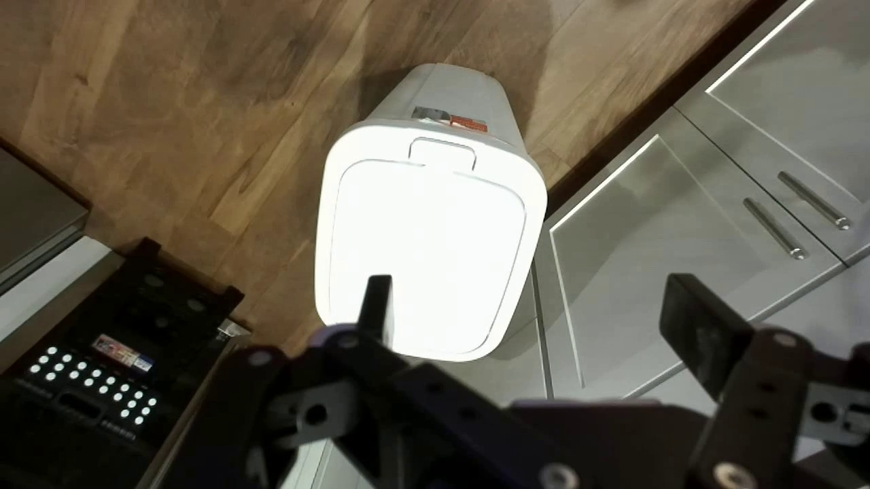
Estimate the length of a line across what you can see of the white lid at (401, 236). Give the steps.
Actual size ≈ 31.2 cm
Edges: (318, 222), (530, 258)
Size in the image = √((530 - 318)² + (258 - 222)²) = 215 px
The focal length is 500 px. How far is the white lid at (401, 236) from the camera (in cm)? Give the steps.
Distance from the camera = focal length × actual size / size in the image = 500 × 31.2 / 215 = 72.6 cm
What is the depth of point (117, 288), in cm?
138.7
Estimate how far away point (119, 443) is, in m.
1.167
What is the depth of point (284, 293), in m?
1.569
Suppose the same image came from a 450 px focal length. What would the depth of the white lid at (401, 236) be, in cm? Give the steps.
Distance from the camera = focal length × actual size / size in the image = 450 × 31.2 / 215 = 65.3 cm
